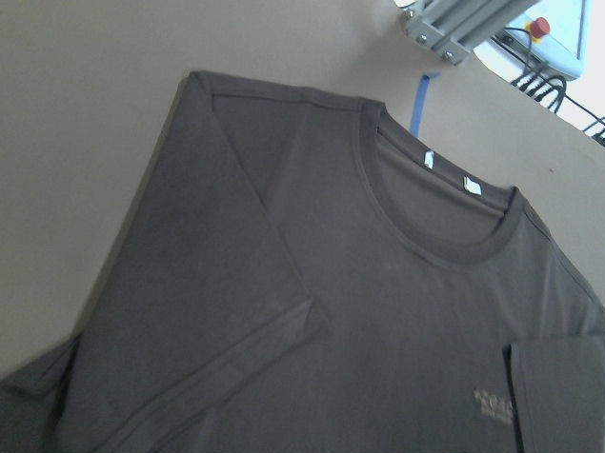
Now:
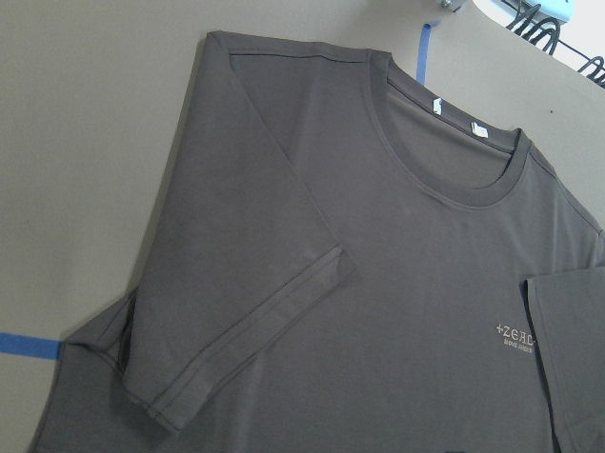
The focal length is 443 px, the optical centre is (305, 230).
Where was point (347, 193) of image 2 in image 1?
[323, 244]
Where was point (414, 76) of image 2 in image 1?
[408, 127]
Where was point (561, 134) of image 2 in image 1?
[560, 194]
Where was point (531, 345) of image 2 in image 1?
[510, 415]
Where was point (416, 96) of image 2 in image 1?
[408, 148]
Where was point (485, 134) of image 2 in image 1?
[478, 190]
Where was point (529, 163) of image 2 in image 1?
[523, 222]
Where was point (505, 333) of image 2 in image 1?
[483, 400]
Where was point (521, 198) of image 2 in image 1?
[511, 258]
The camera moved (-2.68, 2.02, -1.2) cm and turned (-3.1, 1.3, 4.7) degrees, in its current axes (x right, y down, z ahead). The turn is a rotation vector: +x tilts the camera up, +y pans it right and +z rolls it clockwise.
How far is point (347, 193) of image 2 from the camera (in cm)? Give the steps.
In image 1: (323, 244)
Lens distortion: small
Corrected for the turn = (323, 244) rotated by (3.1, -1.3, -4.7) degrees = (313, 219)
Disparity in x = 313 - 347 = -34 px
Pixels from centre = 313 - 305 = 8 px
Depth = (focal length * move right - pixels from centre * move ahead) / disparity = (443 * (-2.68) - 8 * (-1.2)) / (-34) = (-1187.24 - (-9.6)) / (-34) = -1177.64 / (-34) = 34.6 cm
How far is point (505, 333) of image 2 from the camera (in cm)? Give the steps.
In image 1: (483, 400)
Lens distortion: small
Corrected for the turn = (483, 400) rotated by (3.1, -1.3, -4.7) degrees = (480, 357)
Disparity in x = 480 - 505 = -25 px
Pixels from centre = 480 - 305 = 175 px
Depth = (focal length * move right - pixels from centre * move ahead) / disparity = (443 * (-2.68) - 175 * (-1.2)) / (-25) = (-1187.24 - (-210)) / (-25) = -977.24 / (-25) = 39.1 cm
